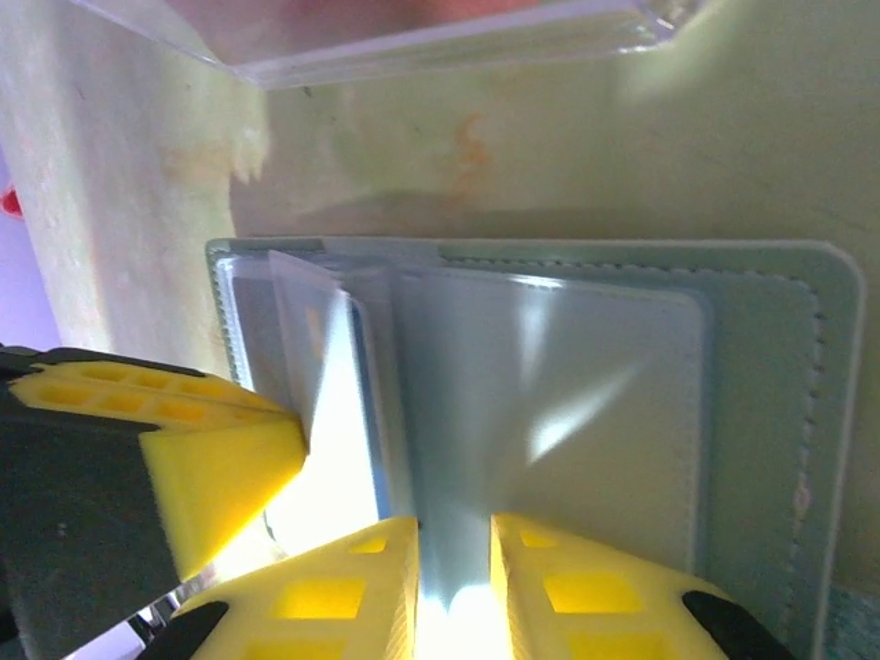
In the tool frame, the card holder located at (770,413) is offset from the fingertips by 3.8 cm to the right, 3.6 cm up and 1.5 cm back.
